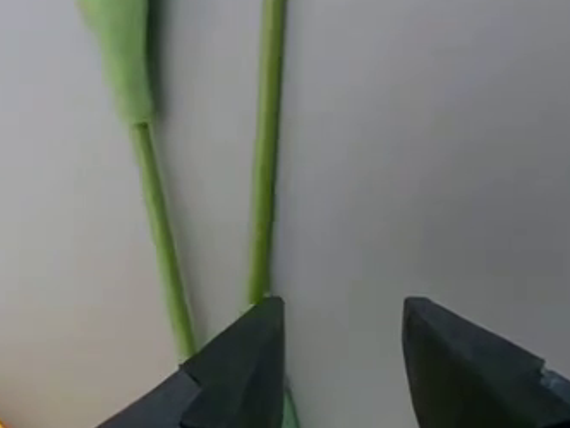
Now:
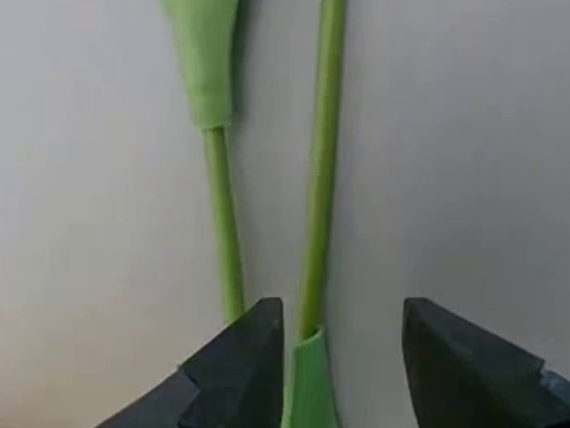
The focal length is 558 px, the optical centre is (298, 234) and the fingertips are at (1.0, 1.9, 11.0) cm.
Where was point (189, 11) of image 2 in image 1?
[107, 20]
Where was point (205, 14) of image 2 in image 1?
[121, 23]
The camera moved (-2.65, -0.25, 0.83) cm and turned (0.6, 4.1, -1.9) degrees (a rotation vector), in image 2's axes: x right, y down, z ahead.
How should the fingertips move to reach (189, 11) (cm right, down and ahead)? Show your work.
In image 1: (107, 20)
Lens distortion: small
Corrected for the turn = (107, 20) rotated by (-0.6, -4.1, 1.9) degrees = (69, 14)
Disparity in x = 69 - 189 = -120 px
Pixels from centre = 69 - 298 = -229 px
Depth = (focal length * move right - pixels from centre * move ahead) / disparity = (558 * (-2.65) - (-229) * 0.83) / (-120) = (-1478.7 - (-190.07)) / (-120) = -1288.63 / (-120) = 10.7 cm
Right of the camera = (x - centre x) * depth / focal length = (189 - 298) * 10.7 / 558 = -2.1 cm
Down from the camera = (y - centre y) * depth / focal length = (11 - 234) * 10.7 / 558 = -4.3 cm
From the fingertips = (right, down, depth) - fingertips = (-2.1, -4.3, 10.7) - (1.0, 1.9, 11.0) = (-3.1, -6.2, -0.3) cm
Between the fingers? no
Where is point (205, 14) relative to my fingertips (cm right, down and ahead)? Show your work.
In image 1: (121, 23)
Lens distortion: small
Corrected for the turn = (121, 23) rotated by (-0.6, -4.1, 1.9) degrees = (84, 18)
Disparity in x = 84 - 205 = -121 px
Pixels from centre = 84 - 298 = -214 px
Depth = (focal length * move right - pixels from centre * move ahead) / disparity = (558 * (-2.65) - (-214) * 0.83) / (-121) = (-1478.7 - (-177.62)) / (-121) = -1301.08 / (-121) = 10.8 cm
Right of the camera = (x - centre x) * depth / focal length = (205 - 298) * 10.8 / 558 = -1.8 cm
Down from the camera = (y - centre y) * depth / focal length = (14 - 234) * 10.8 / 558 = -4.3 cm
From the fingertips = (right, down, depth) - fingertips = (-1.8, -4.3, 10.8) - (1.0, 1.9, 11.0) = (-2.8, -6.2, -0.2) cm
Between the fingers? no
